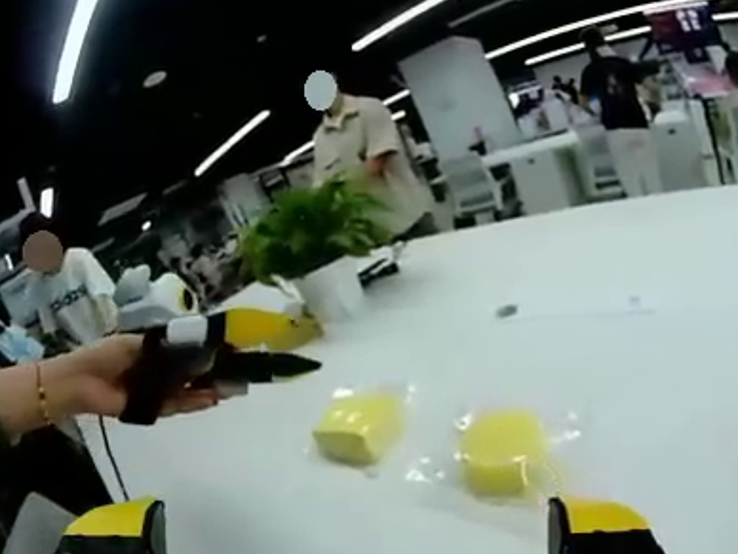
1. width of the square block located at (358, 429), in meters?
It's about 0.10 meters across.
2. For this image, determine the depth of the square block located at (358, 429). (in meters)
Maybe 0.43 meters.
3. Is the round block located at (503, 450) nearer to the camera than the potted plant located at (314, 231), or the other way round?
The round block is closer to the camera.
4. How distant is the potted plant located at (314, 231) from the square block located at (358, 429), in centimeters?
I'd say 54 centimeters.
